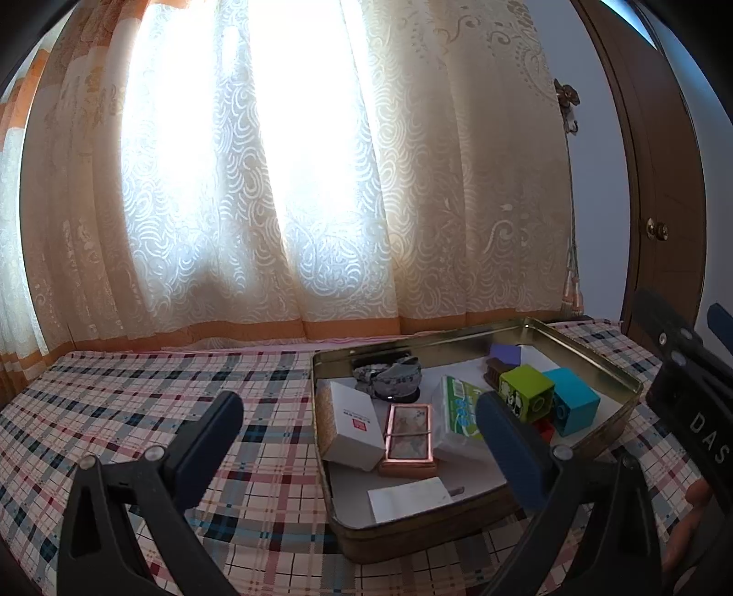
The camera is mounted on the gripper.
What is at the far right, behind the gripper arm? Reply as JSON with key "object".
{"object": "brown door"}
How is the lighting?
Bright light comes through the curtains from behind, leaving the foreground fairly dim.
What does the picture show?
A gripper reaches toward a tray of small boxes and colored blocks on a checked tablecloth, in front of a curtained window.
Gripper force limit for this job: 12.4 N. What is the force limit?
The gripper force limit is 12.4 N.
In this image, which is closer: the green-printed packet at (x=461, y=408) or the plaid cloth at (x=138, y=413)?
The green-printed packet.
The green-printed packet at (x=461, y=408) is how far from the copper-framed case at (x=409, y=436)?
4.5cm.
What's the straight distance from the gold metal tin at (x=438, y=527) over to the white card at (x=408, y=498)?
2.9cm.
